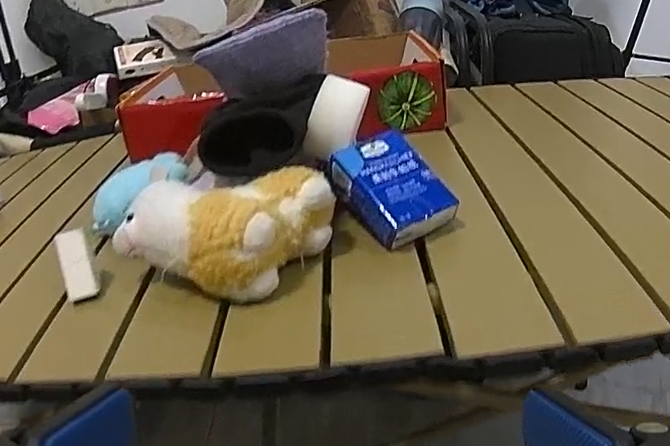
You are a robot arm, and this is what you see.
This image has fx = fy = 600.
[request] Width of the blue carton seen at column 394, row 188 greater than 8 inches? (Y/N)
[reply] N
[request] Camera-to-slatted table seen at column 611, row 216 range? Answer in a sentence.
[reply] The slatted table seen at column 611, row 216 sits about 14.8 inches away.
